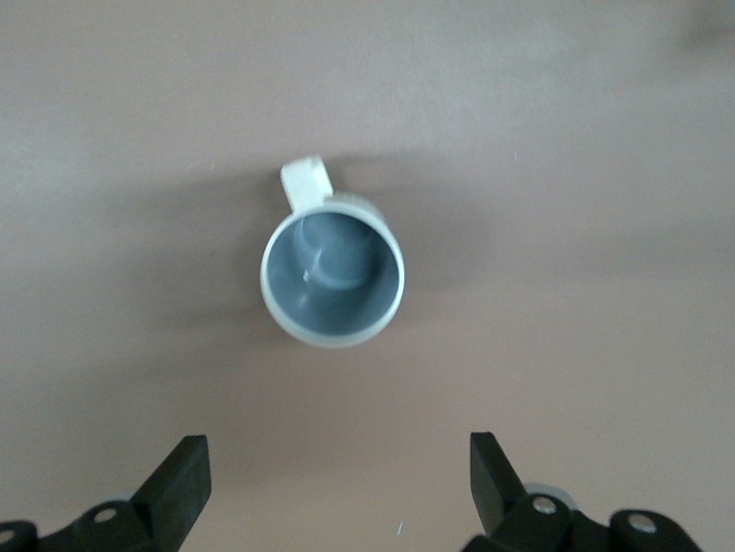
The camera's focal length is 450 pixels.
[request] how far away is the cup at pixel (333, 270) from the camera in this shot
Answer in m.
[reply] Its depth is about 0.357 m.
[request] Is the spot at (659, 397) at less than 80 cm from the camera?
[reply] Yep
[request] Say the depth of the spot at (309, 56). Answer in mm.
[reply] 312 mm or so.
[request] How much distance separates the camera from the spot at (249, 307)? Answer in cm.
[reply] About 36.6 cm.
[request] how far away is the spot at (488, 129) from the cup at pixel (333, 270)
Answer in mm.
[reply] Around 159 mm, point to point.
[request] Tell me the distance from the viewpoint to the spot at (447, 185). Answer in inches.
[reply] Maybe 13.3 in.
